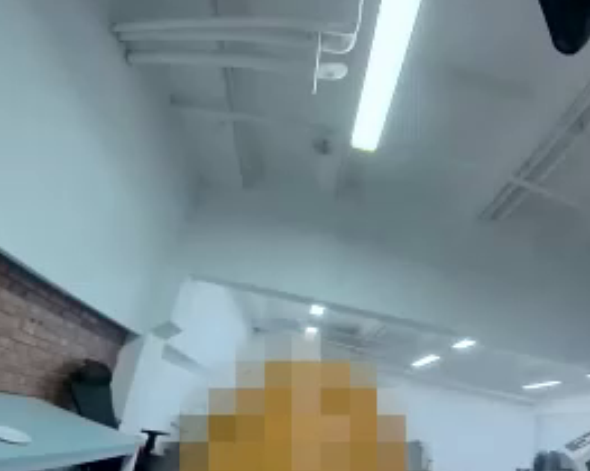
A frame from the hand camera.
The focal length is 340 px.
Input: Point <169, 326> — depth, in m?
Output: Somewhere near 2.86 meters.
Input: Give the depth of point <178, 359> relative to the camera. In m, please.
Output: Around 3.80 meters.
Input: How much farther into the scene does point <579, 189> lie than point <514, 102>, in m?
Output: Around 0.45 meters, I think.
Input: I need to know: is point <517, 238> over 2 meters from the camera? Yes or no?
Output: Yes.
Input: How far off is point <317, 218> from whoever took this picture, in m?
Output: Somewhere near 3.39 meters.
